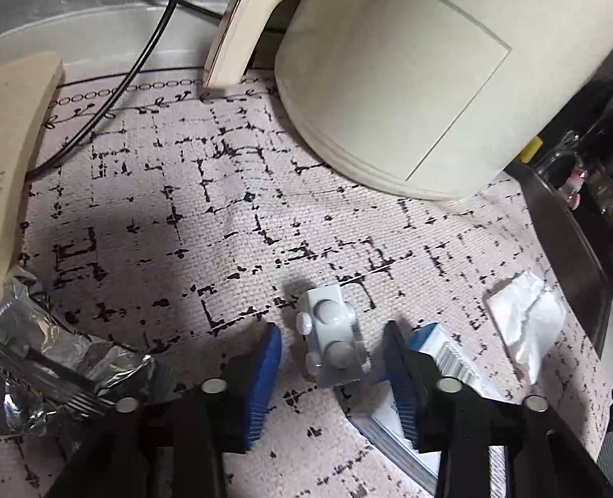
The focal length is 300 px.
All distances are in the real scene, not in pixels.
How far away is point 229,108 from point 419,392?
21.4 centimetres

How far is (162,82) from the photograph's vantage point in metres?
0.199

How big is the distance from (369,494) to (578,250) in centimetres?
62.8

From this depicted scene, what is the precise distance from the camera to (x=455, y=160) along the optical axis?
0.574ft

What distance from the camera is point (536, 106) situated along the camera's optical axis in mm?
137

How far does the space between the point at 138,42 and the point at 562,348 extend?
50.7 cm

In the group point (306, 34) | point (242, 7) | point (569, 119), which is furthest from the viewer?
point (569, 119)

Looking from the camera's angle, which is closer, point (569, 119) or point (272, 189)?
point (272, 189)

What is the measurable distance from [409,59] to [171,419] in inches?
6.99

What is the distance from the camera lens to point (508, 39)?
0.097 metres

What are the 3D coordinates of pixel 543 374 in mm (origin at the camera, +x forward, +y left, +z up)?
(181, -200, -108)

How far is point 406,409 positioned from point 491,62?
0.162 metres

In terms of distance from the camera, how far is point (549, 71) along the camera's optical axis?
0.109 m

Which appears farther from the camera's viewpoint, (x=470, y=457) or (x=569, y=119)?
(x=569, y=119)

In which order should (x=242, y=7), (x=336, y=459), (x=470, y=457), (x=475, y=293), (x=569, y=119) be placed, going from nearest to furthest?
(x=470, y=457)
(x=336, y=459)
(x=242, y=7)
(x=475, y=293)
(x=569, y=119)

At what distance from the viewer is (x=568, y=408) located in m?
0.171

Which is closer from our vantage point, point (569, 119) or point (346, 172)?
point (346, 172)

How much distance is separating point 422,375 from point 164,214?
13.7 cm

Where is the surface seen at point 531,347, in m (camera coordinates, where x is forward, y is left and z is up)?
(0.183, -0.180, -0.079)

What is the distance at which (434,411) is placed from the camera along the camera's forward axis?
6.6 cm

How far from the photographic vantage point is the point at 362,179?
0.634 ft

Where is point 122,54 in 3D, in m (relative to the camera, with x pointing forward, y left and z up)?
(0.200, 0.177, 0.182)

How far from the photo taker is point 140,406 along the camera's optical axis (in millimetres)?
68
